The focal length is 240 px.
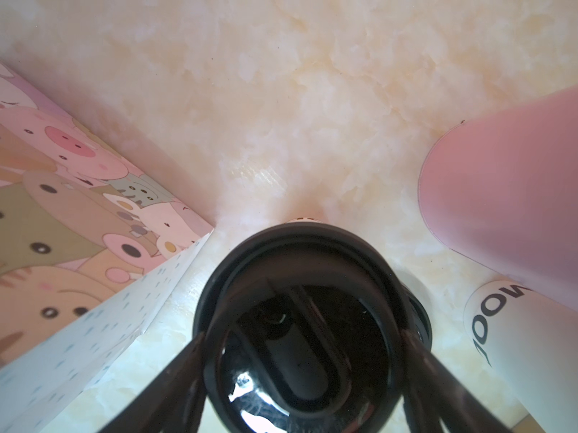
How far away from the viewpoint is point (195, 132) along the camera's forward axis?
199 mm

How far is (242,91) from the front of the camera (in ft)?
0.630

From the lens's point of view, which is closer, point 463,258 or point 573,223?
point 573,223

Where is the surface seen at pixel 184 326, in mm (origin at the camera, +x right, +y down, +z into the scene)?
(-91, 90, 223)

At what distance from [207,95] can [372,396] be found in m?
0.208

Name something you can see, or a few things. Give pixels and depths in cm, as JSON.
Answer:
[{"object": "black sip lid", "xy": [302, 300], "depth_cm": 8.4}, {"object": "pink holder", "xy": [534, 180], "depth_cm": 9.5}]

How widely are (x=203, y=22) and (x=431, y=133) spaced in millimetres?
199

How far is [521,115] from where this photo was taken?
11.7 centimetres

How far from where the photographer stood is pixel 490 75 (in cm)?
17.9

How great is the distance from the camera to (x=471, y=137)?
0.486ft

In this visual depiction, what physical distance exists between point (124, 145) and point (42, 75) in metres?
0.079

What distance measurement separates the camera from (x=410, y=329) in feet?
0.306

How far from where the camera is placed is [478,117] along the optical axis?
0.184 meters

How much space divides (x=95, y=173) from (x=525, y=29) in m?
0.327

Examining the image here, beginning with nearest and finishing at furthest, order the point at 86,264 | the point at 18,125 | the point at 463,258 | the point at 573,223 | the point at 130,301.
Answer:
1. the point at 573,223
2. the point at 86,264
3. the point at 130,301
4. the point at 18,125
5. the point at 463,258

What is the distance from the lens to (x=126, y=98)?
0.198 m

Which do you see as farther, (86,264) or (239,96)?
(239,96)

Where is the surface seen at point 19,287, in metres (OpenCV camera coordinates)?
(-0.084, 0.021, 0.082)
